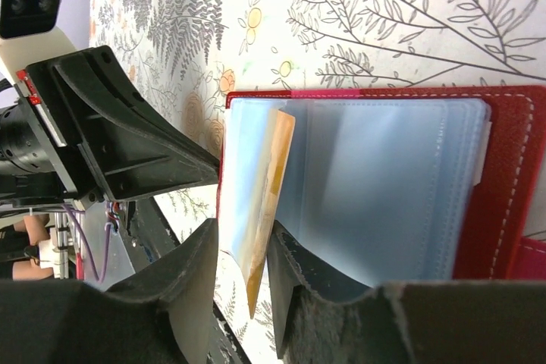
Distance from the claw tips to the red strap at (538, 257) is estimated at 10.2 cm.
